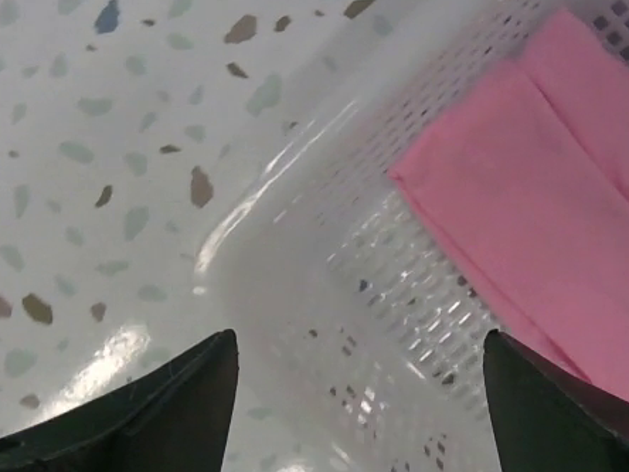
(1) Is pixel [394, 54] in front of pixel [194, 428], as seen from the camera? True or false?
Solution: false
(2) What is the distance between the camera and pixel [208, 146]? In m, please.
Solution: about 0.323 m
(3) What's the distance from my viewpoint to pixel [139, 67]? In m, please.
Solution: about 0.323 m
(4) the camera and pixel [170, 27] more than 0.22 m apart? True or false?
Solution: true
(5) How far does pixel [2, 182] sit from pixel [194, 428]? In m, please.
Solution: about 0.271 m
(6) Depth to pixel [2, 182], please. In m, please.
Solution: about 0.327 m
